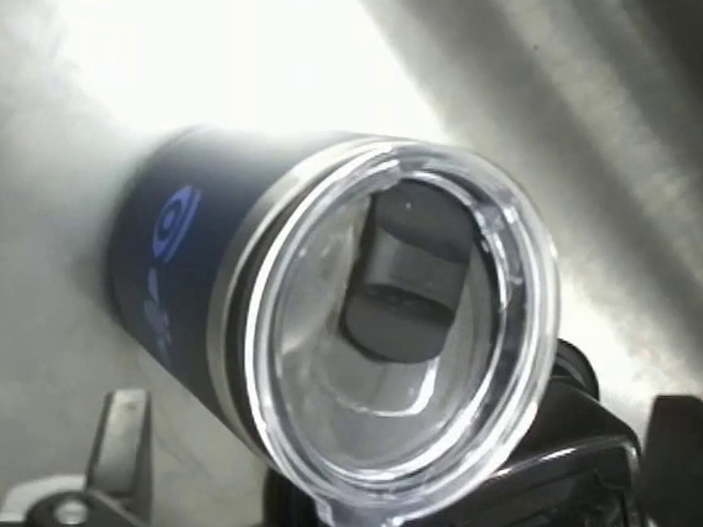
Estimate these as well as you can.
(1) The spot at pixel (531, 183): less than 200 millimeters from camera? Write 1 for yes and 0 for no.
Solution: 0
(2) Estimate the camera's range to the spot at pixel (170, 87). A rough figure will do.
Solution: Measured from the camera, the spot at pixel (170, 87) is 282 millimeters away.
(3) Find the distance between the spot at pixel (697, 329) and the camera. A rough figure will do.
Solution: From where the picture was taken, the spot at pixel (697, 329) is about 411 millimeters away.
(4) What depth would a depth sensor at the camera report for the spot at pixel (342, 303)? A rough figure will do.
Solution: Looking through the camera, the spot at pixel (342, 303) is about 210 millimeters away.
